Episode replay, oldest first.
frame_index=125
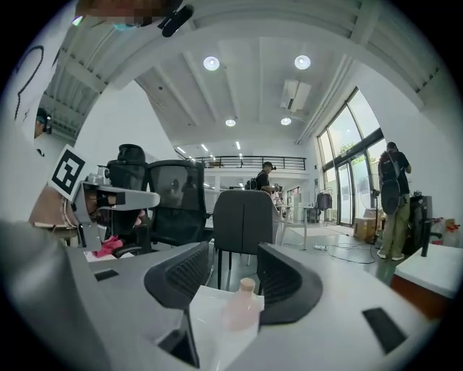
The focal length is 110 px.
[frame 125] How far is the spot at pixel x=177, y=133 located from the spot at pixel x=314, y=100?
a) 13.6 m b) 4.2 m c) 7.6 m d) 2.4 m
c
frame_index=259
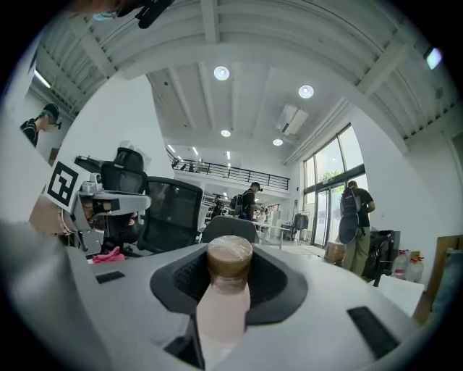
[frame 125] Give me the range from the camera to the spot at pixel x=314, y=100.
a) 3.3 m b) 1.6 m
a
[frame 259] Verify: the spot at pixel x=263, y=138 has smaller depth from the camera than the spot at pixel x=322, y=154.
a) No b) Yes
a
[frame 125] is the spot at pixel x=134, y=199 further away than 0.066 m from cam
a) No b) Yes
b
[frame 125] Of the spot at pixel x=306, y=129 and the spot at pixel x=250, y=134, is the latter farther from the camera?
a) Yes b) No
a
